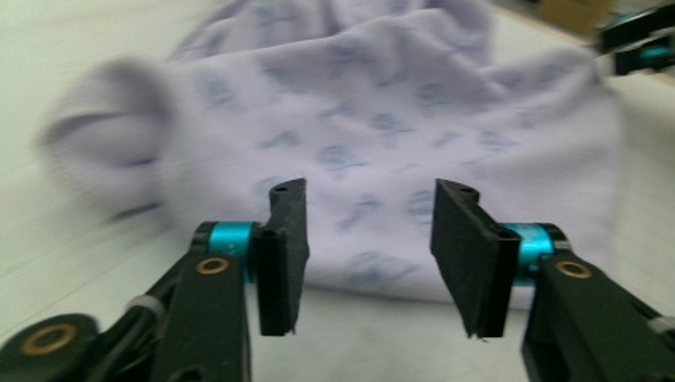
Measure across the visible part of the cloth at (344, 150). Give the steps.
Real span ≈ 38.2 cm
Edge pixels: (45, 150), (620, 150)
Span in the image = 620 − 45 = 575 px
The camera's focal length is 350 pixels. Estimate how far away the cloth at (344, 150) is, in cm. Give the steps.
Distance from the camera = focal length × real span / span in the image = 350 × 38.2 / 575 = 23.3 cm
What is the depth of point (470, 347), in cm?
14.7
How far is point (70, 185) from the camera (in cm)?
16.8
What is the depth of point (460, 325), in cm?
15.5
